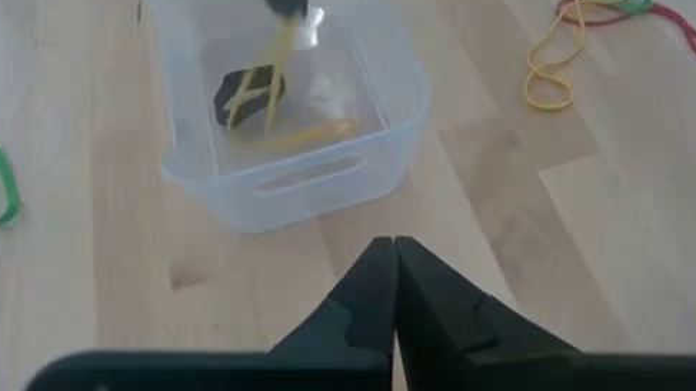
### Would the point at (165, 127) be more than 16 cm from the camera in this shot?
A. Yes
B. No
A. Yes

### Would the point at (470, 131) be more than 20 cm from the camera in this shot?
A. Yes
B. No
A. Yes

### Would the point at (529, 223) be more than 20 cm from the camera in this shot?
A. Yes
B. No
A. Yes

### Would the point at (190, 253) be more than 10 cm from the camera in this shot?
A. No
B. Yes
B. Yes

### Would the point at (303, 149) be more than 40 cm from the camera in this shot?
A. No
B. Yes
A. No

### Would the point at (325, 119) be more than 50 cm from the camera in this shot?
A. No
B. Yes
A. No

